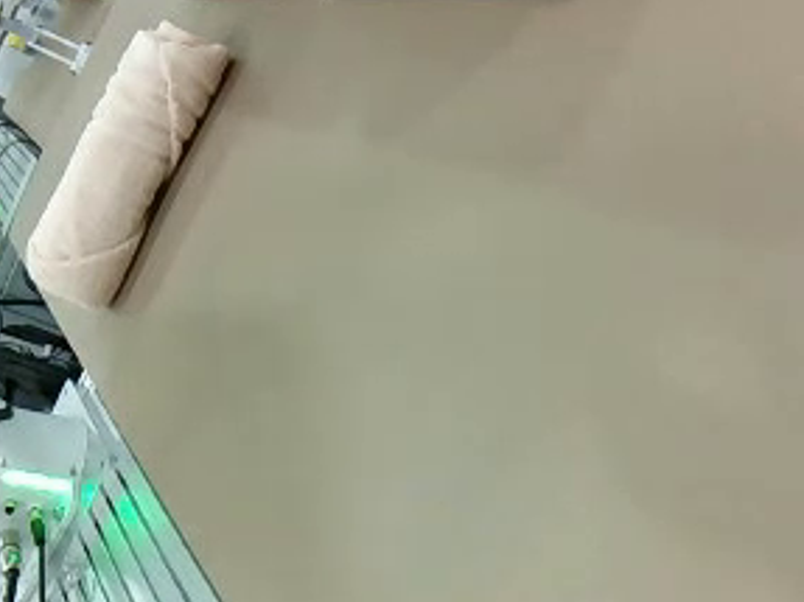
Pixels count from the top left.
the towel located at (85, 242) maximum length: 21.6 cm
